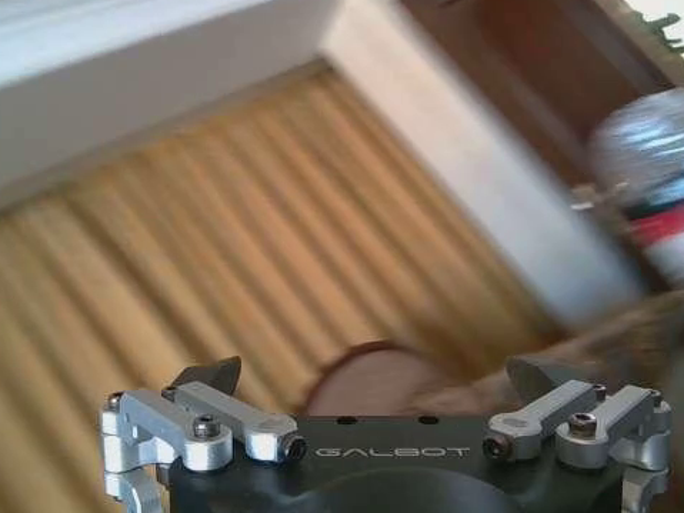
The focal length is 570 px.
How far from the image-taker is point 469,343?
1.815m

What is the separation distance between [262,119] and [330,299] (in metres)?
0.674

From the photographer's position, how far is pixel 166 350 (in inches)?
60.62

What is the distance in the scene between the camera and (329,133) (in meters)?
1.974

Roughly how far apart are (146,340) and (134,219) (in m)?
0.370

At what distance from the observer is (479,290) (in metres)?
1.874

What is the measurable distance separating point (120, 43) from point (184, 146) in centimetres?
62.3

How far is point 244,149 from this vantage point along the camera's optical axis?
6.130ft

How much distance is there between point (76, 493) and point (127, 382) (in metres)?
0.289

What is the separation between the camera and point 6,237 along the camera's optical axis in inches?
59.88

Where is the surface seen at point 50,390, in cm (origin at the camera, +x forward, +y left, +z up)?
(140.5, 72.2, -33.3)

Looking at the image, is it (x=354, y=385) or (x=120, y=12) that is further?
(x=354, y=385)

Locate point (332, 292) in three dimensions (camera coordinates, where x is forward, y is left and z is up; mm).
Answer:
(1765, 31, -111)

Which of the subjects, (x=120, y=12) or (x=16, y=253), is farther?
(x=16, y=253)

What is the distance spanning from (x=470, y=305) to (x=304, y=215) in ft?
2.028

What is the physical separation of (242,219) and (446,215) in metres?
0.701

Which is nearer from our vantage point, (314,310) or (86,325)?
(86,325)

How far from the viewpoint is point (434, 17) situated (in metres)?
1.433

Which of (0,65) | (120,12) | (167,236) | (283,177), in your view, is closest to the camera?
(0,65)

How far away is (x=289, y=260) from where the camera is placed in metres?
1.767

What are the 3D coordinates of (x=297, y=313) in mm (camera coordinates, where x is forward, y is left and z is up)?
(1709, 133, -172)

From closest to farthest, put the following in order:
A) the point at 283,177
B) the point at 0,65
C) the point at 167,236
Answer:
the point at 0,65 < the point at 167,236 < the point at 283,177

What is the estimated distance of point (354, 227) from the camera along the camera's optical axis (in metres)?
1.869
